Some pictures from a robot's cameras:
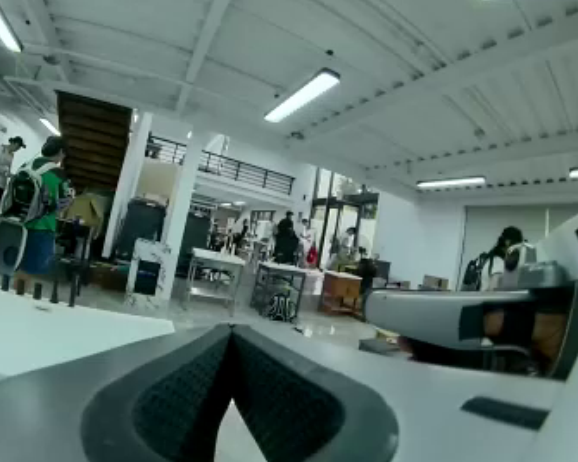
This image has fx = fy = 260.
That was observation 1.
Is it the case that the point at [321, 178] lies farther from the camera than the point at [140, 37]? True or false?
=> true
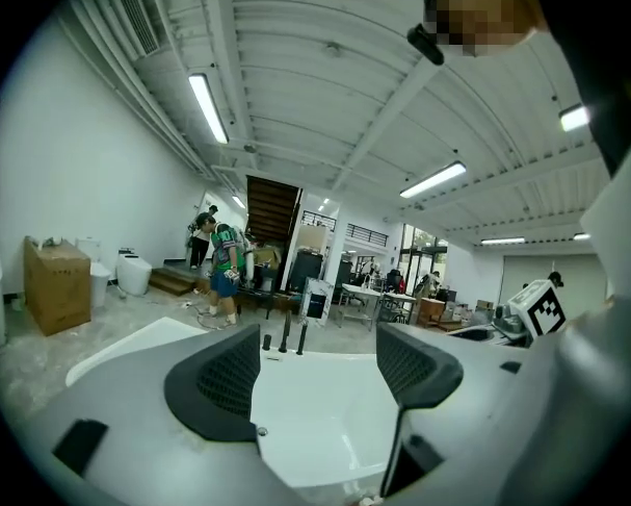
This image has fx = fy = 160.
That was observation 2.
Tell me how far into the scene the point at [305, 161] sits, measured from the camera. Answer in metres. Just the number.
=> 2.71
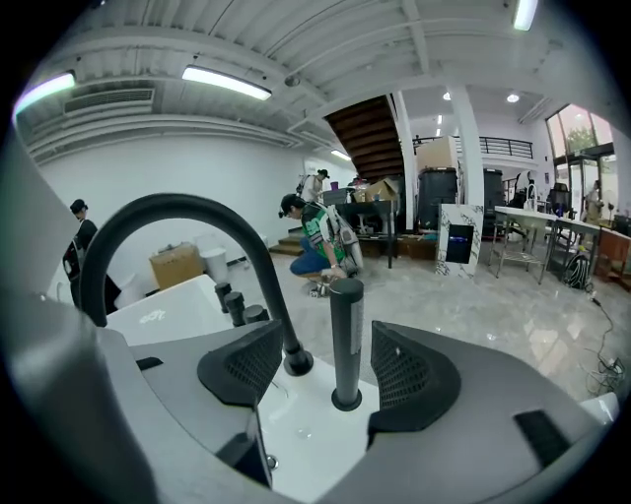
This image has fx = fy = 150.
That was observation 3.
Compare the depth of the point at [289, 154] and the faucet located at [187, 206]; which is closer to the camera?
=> faucet located at [187, 206]
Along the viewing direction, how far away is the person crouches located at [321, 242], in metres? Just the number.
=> 1.31
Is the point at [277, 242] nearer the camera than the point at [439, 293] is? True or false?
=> false
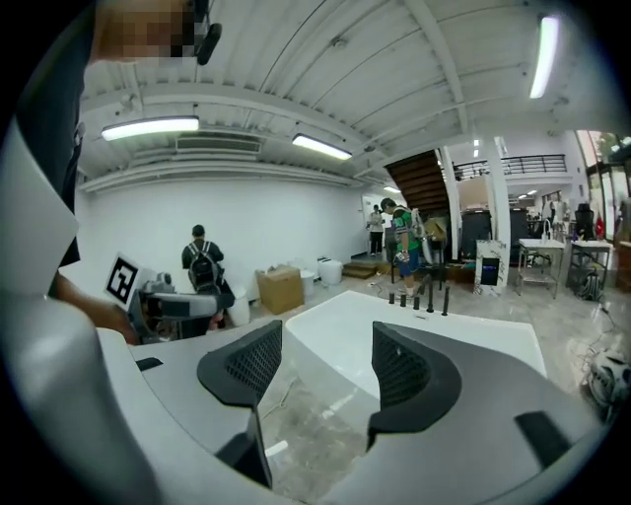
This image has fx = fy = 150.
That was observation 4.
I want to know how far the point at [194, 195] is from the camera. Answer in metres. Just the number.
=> 2.11
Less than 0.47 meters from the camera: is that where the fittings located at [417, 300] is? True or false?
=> false
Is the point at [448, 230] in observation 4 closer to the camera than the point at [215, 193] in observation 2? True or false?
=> true
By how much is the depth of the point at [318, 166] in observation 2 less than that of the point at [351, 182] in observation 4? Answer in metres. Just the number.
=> 1.20
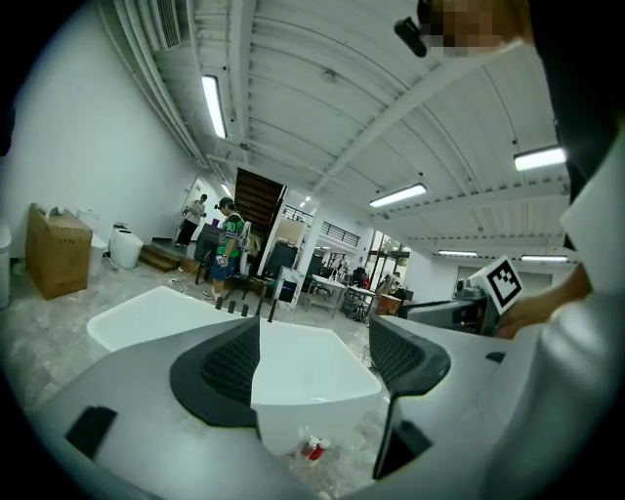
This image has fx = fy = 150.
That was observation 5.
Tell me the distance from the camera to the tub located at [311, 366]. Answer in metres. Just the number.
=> 0.69
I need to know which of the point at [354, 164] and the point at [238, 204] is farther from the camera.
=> point at [238, 204]
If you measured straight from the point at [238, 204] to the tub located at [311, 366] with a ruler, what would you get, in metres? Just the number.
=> 4.77
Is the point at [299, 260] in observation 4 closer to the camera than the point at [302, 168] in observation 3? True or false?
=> true
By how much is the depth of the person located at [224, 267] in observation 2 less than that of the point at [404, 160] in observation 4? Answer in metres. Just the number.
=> 1.31
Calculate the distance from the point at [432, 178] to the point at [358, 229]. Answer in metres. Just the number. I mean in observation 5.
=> 3.94
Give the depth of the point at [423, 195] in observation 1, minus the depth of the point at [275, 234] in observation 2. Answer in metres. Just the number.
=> 1.18
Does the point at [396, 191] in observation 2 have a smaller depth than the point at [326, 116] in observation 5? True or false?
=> false
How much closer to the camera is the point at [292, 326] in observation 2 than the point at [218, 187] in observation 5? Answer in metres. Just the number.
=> 2.58
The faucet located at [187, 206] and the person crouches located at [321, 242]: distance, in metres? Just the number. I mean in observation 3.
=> 1.22
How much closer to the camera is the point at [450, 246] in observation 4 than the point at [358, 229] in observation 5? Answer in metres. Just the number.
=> 3.12
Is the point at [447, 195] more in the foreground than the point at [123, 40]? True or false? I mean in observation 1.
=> false
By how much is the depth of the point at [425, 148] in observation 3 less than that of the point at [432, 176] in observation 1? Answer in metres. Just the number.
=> 1.82
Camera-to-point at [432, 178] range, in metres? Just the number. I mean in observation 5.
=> 1.85
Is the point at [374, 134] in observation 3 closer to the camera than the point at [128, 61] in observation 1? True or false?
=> false
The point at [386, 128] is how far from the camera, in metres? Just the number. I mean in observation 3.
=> 2.45
